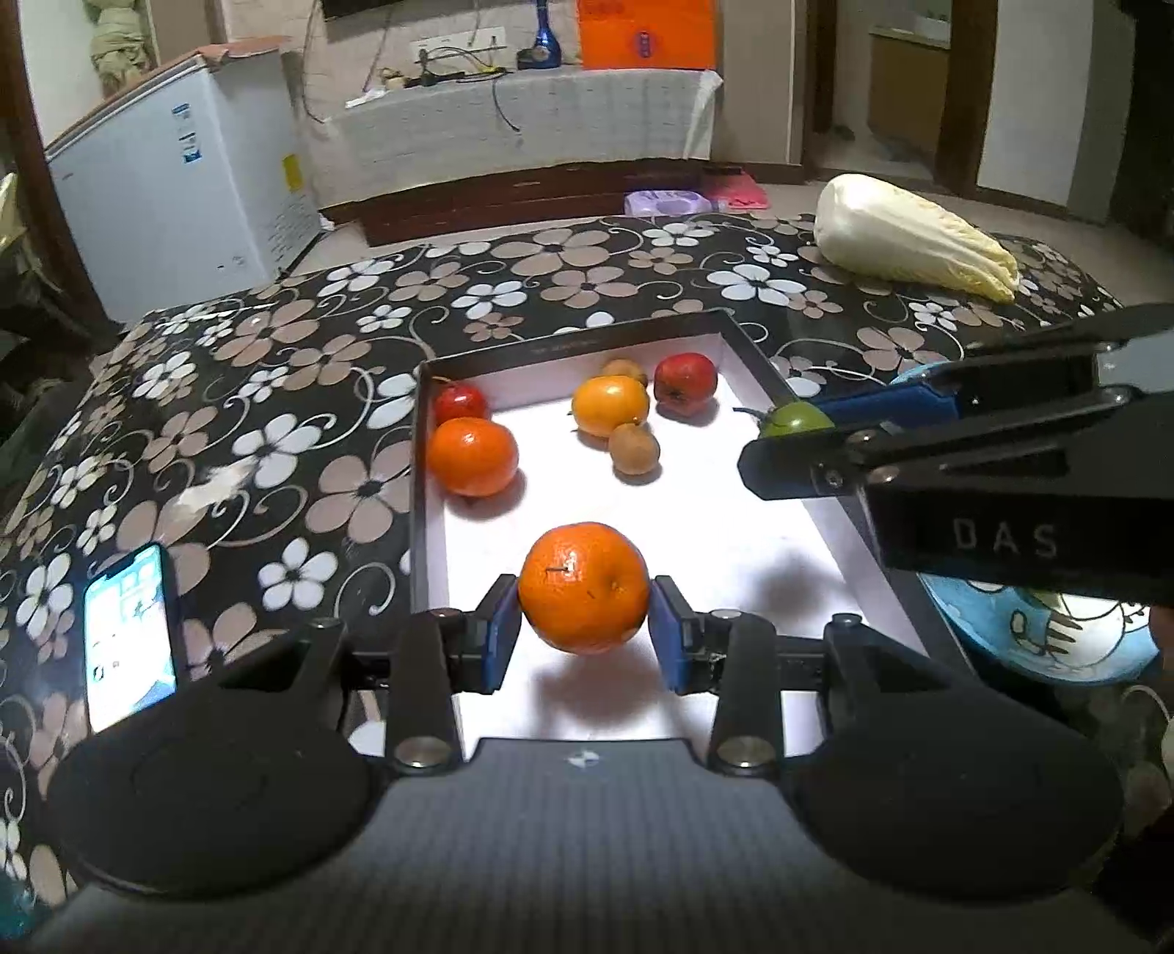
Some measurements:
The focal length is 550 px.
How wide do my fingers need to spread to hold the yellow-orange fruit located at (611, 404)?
~0.037 m.
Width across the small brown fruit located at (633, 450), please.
~0.024 m.
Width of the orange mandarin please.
~0.035 m.
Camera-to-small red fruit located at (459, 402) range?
~0.277 m.
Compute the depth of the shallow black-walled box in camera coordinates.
~0.235 m.
